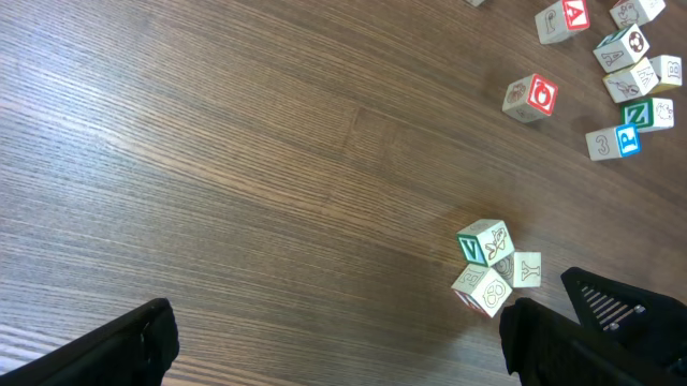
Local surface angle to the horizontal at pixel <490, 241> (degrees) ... 1
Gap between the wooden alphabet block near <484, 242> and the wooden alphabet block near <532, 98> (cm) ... 10
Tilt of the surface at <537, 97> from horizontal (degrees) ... 1
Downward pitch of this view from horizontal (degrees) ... 72
